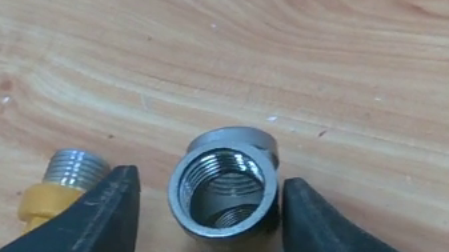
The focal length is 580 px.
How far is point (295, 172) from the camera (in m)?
0.184
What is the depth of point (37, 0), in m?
0.252
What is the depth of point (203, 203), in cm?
14.9
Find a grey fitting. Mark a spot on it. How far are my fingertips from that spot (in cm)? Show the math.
Where the fingertips would meet: pixel (210, 190), depth ≈ 14.9 cm
Grey fitting: pixel (224, 187), depth ≈ 15.1 cm
Forward = object depth − fingertip depth = 15.1 − 14.9 = 0.2 cm
Right of the fingertips ≈ 0.4 cm
Down from the fingertips ≈ -0.1 cm
Distance = √(forward² + right² + down²) = √(0.2² + 0.4² + (-0.1)²) = 0.5 cm
